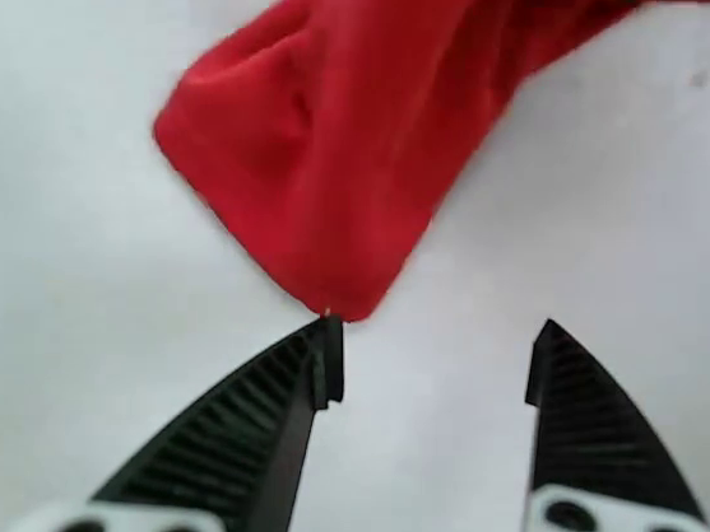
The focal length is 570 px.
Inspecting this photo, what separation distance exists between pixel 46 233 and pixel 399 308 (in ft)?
0.432

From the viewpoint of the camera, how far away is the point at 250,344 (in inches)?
8.59

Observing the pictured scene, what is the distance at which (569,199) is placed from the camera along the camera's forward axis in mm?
191

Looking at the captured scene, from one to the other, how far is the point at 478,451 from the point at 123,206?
159 mm

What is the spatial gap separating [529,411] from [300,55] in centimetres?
15.0

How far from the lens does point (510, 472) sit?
221mm

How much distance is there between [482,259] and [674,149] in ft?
0.230

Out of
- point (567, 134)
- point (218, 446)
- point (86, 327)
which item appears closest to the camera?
point (218, 446)

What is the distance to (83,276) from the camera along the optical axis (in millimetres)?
217

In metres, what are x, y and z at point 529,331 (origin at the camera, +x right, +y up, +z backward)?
(0.063, -0.024, -0.205)

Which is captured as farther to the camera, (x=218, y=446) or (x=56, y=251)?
(x=56, y=251)

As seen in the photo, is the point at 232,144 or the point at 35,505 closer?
the point at 232,144

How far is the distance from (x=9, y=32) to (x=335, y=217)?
0.415 feet

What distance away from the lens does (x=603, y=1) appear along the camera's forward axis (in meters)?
0.172

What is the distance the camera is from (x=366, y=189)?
0.191 metres

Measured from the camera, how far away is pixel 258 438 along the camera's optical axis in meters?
0.094

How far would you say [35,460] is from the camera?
24.4cm

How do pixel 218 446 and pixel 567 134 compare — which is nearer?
pixel 218 446

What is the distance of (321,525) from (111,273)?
0.426 feet

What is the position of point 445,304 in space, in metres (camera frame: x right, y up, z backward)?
(0.033, -0.014, -0.206)

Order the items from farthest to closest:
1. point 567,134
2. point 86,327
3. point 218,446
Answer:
1. point 86,327
2. point 567,134
3. point 218,446

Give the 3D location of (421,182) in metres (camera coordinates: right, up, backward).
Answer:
(0.022, 0.028, -0.194)

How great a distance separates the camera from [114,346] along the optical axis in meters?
0.224
